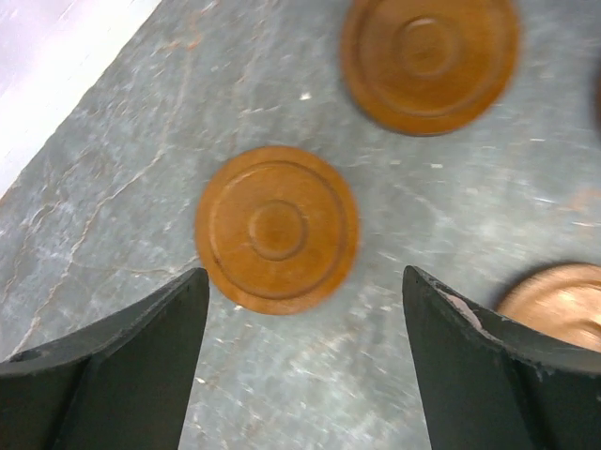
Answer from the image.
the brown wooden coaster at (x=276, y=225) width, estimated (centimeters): 10.8
